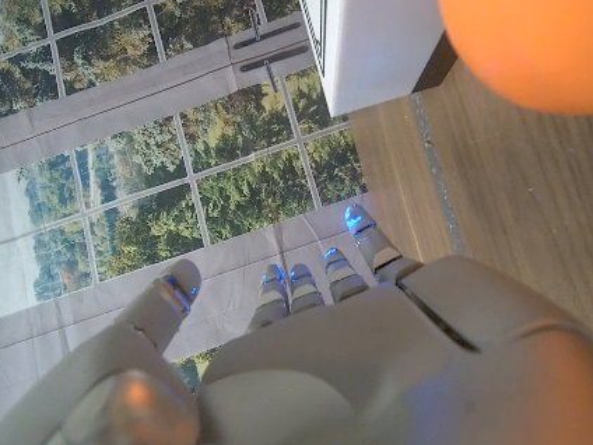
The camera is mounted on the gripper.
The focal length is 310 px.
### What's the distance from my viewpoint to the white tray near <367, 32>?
143 mm

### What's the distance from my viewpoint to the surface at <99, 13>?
594 mm

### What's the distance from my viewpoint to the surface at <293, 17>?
563 mm

